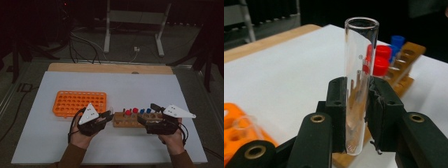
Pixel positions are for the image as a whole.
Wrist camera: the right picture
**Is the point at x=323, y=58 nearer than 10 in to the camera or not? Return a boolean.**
False

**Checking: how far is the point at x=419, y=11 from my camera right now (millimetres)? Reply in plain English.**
The range from the camera to the point at x=419, y=11 is 210 mm.

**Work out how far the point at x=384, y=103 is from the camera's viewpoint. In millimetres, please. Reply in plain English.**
The depth of the point at x=384, y=103 is 74 mm.

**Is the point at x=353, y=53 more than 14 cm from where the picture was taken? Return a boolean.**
False

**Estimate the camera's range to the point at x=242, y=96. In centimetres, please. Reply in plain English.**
The point at x=242, y=96 is at a depth of 30.6 cm.

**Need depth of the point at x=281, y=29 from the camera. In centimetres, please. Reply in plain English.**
From the viewpoint of this photo, the point at x=281, y=29 is 218.4 cm away.

